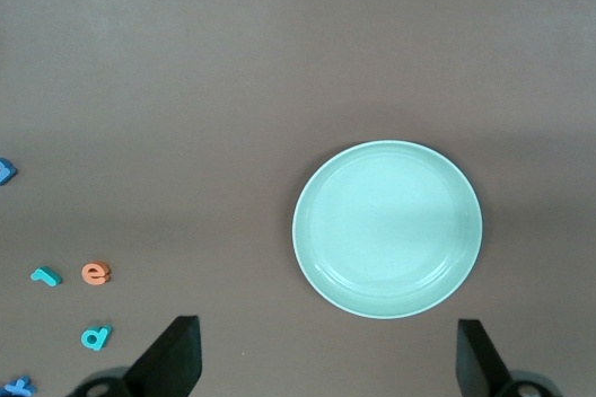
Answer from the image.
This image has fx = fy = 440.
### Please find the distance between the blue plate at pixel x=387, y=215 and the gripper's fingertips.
31.2 centimetres

